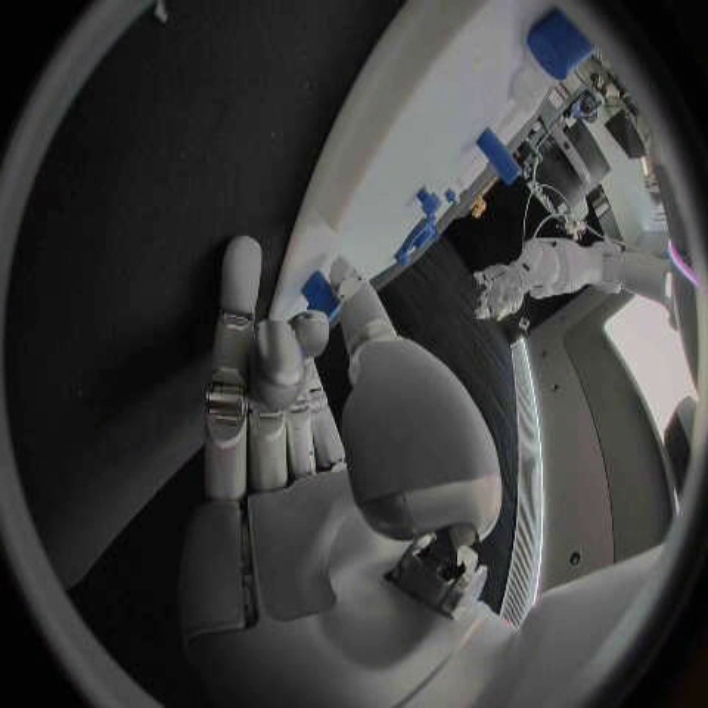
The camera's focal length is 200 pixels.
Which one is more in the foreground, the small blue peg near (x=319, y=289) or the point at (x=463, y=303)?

the small blue peg near (x=319, y=289)

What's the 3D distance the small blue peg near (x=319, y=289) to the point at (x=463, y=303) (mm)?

2105mm

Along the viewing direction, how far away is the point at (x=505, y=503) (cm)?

102.8cm

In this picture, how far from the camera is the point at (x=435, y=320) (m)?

1.345m

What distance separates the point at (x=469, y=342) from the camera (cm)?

156.1cm

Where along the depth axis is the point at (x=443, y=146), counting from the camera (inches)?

3.2in

